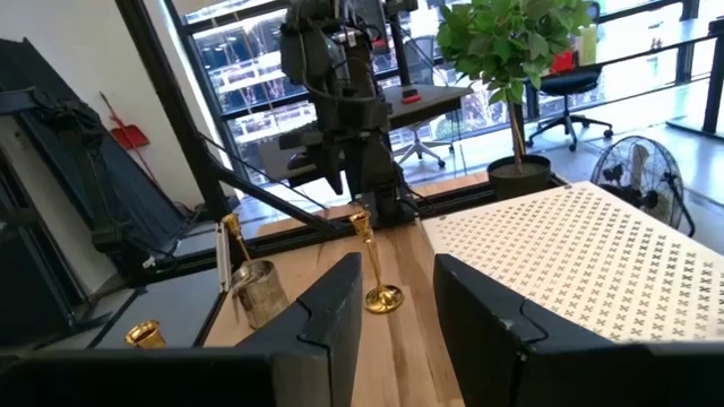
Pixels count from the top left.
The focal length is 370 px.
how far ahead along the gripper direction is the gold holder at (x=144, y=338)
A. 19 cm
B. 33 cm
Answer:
A
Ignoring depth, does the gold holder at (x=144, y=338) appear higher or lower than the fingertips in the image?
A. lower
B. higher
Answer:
A
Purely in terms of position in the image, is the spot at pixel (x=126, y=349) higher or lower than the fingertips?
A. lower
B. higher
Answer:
A
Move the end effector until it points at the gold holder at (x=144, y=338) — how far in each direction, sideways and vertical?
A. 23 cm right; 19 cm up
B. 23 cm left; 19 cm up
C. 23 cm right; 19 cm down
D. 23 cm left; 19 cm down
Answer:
D
